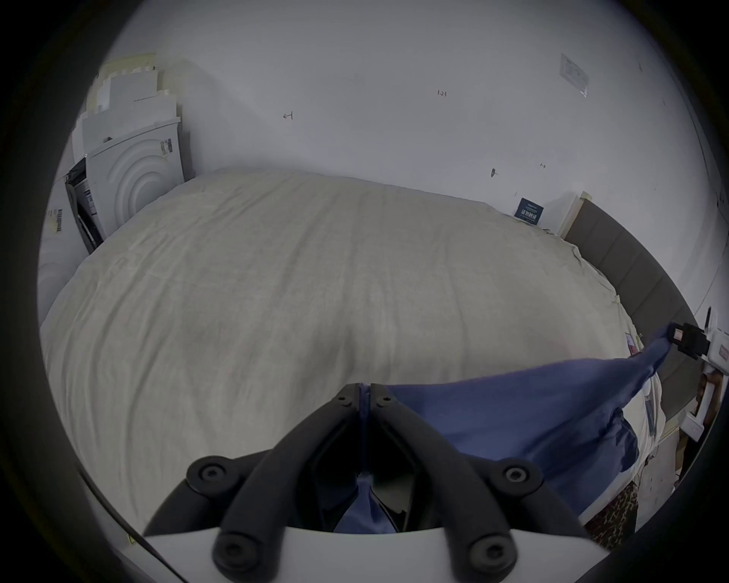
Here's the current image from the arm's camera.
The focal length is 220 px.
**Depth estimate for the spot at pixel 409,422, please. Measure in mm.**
Roughly 72 millimeters.

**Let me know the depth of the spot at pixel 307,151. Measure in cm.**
Roughly 83.2 centimeters.

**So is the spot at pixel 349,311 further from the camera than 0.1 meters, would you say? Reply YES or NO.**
YES

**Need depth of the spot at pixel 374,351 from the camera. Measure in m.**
The camera is 0.274 meters from the spot at pixel 374,351.

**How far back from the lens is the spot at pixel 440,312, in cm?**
It's roughly 33.7 centimeters from the lens.

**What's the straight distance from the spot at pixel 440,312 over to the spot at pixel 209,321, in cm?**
About 35.9 centimeters apart.

